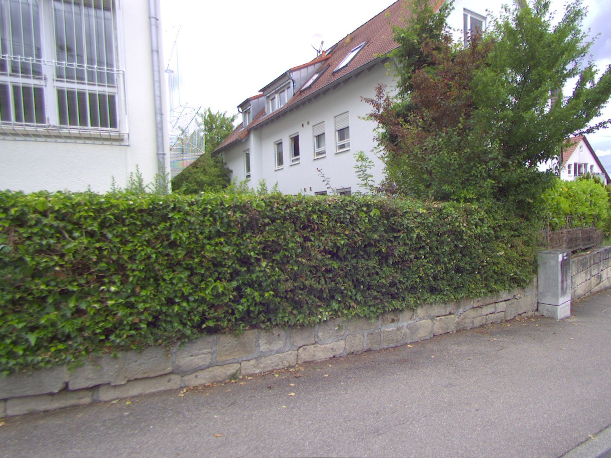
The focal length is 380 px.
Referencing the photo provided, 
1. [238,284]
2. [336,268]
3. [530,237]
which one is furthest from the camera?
[530,237]

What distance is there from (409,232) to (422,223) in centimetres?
27

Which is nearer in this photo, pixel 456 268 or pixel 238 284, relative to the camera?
pixel 238 284

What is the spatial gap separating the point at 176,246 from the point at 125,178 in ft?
10.4

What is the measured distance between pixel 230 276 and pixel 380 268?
175 cm

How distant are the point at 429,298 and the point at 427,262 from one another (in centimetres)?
43

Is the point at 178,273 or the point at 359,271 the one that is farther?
the point at 359,271

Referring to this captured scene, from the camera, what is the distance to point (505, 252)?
5506 mm

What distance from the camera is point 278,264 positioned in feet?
11.9

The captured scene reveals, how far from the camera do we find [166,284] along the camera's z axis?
305cm

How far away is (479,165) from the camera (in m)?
5.27

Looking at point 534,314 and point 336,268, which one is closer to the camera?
point 336,268

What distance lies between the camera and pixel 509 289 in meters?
5.69

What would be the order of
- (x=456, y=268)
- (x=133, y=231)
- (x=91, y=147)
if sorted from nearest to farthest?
(x=133, y=231) < (x=456, y=268) < (x=91, y=147)

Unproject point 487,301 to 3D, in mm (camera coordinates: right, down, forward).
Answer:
(2649, 1021, 5361)

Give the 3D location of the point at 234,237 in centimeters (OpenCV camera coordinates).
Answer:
(-63, 7, 336)

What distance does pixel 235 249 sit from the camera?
10.8 feet

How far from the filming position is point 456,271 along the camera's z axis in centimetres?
504

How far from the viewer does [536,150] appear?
6051mm

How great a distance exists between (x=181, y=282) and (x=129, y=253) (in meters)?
0.46

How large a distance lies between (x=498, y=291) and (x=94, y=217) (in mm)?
5315

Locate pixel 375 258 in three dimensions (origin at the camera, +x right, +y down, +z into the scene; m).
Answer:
(0.81, 0.33, 4.31)

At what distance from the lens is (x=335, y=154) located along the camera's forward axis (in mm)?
14707
